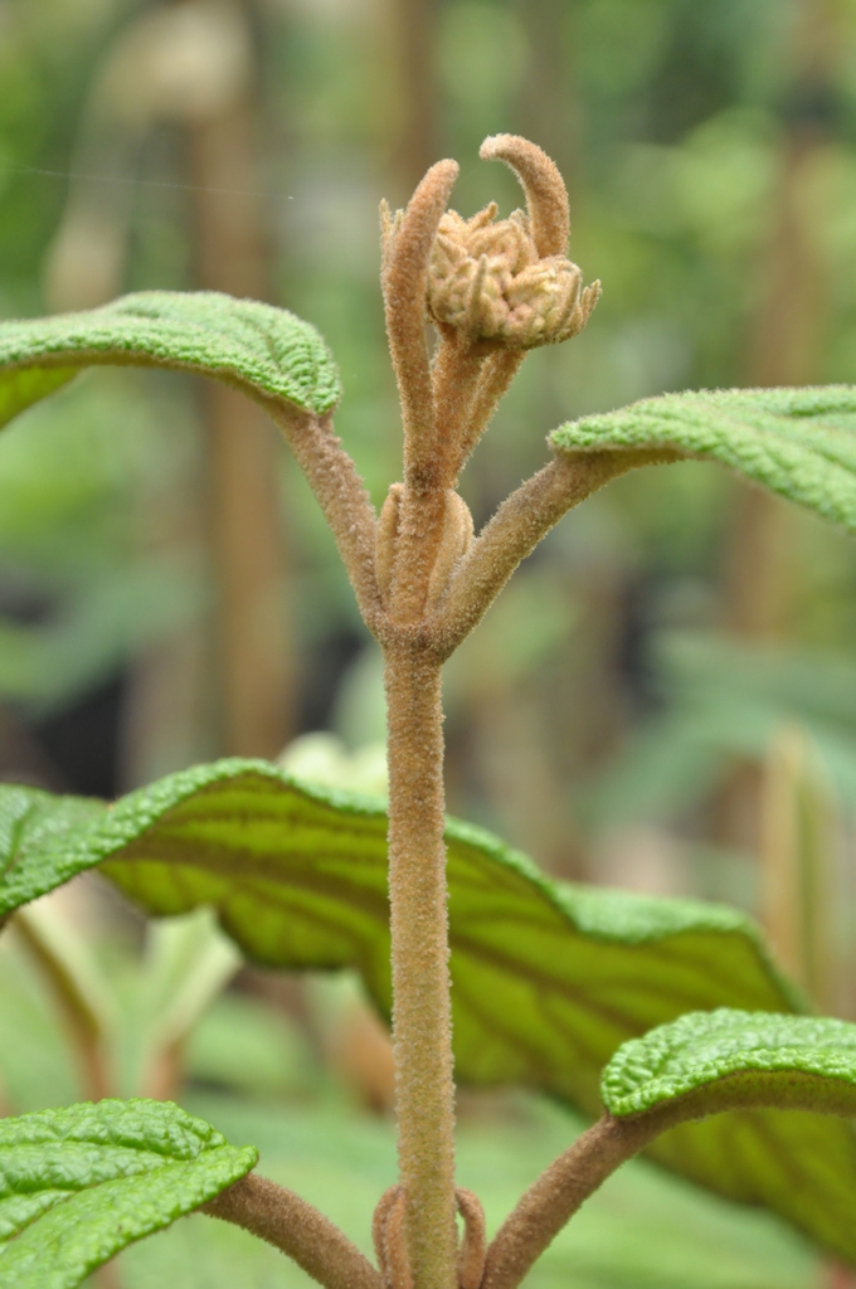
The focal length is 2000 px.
Can I get the width of the flower bud cluster in millimeters? Answer in a sentence. Answer: Edge to edge, the flower bud cluster spans 13 millimeters.
From this photo, how wide is the stem branch near 524,533 in millimeters? Answer in a sentence. Answer: The estimated width of the stem branch near 524,533 is 4 millimeters.
